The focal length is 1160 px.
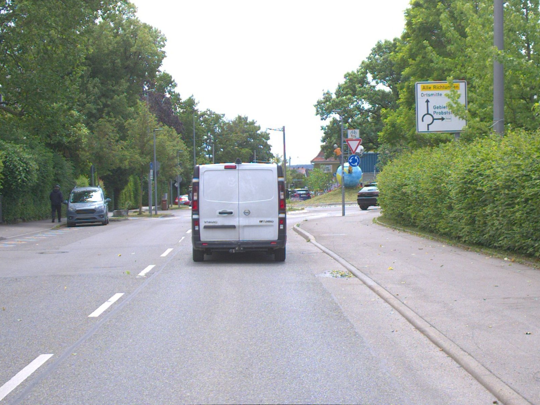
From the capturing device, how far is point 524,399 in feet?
26.0

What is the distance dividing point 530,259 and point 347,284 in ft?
14.2

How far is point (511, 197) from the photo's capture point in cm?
2183

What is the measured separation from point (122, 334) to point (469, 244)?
14685 mm

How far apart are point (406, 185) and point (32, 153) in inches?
740

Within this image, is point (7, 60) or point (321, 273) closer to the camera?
point (321, 273)

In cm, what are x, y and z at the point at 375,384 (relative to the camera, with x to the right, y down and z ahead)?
(80, 138, 883)

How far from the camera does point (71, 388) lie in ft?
28.2

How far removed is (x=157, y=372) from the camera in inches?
362

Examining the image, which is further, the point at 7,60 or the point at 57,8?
the point at 7,60

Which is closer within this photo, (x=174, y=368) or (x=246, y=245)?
(x=174, y=368)

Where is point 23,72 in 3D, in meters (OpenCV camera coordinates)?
(-13.55, -7.12, 63.54)

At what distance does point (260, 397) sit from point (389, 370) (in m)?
1.59

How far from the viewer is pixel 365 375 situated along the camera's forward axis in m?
9.16

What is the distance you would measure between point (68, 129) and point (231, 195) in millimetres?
45516

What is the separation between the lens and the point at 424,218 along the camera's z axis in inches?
1380

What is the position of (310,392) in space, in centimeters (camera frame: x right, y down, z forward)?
(30, 138, 850)

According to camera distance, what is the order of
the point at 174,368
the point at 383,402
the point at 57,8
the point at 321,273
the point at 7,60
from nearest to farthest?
the point at 383,402 < the point at 174,368 < the point at 321,273 < the point at 57,8 < the point at 7,60

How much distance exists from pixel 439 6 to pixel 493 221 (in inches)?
789

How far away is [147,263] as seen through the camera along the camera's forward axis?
21.6 m

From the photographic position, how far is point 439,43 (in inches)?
1512

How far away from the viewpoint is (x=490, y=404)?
26.4ft

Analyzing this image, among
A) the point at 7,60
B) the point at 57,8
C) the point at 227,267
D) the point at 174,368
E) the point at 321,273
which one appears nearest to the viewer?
the point at 174,368
